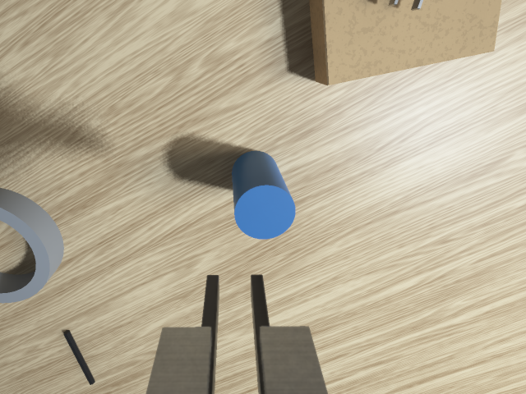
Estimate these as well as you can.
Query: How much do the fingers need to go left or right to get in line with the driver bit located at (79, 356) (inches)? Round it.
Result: left by 6 in
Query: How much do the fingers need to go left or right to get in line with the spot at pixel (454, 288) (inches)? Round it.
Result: right by 8 in
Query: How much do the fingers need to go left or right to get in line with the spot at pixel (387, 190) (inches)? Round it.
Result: right by 5 in
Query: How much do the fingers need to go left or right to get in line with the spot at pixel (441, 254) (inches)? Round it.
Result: right by 7 in
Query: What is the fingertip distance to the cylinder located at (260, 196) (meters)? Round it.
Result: approximately 0.06 m
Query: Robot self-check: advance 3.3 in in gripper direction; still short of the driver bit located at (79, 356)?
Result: yes
